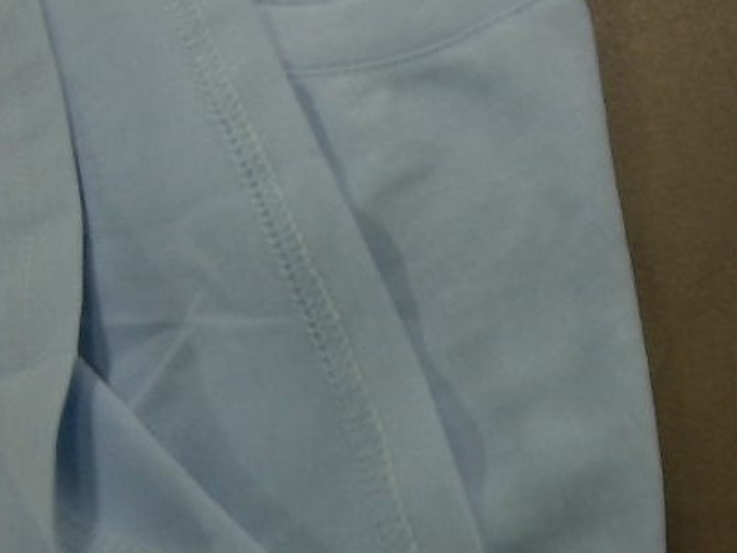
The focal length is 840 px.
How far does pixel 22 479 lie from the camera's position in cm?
19.5

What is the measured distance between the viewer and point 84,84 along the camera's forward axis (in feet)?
0.700

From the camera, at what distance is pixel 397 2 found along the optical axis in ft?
0.624

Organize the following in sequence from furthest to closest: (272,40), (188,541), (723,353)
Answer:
(272,40)
(188,541)
(723,353)

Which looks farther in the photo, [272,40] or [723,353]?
[272,40]

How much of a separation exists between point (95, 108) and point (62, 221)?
0.093 feet

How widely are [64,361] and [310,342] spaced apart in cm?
6.0

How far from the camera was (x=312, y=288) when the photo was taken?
0.182 meters

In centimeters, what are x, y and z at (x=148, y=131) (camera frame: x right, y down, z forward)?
(-5.1, -3.4, 20.4)

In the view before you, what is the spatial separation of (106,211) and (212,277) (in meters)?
0.033

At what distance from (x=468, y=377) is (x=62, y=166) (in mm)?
112

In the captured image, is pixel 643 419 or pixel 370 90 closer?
pixel 643 419

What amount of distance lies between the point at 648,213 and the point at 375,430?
70 millimetres

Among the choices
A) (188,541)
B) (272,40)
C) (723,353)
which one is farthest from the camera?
(272,40)

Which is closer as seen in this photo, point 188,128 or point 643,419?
point 643,419

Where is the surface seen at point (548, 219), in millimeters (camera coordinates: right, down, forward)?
(37, -12, 169)

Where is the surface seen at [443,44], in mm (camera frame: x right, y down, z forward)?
(16, -51, 184)

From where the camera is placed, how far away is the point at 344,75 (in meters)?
0.191

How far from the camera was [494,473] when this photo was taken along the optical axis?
6.35 inches

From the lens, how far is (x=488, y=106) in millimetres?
178

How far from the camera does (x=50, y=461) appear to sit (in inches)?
7.60

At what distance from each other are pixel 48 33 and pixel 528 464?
15.9 cm

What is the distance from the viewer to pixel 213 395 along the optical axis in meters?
0.184
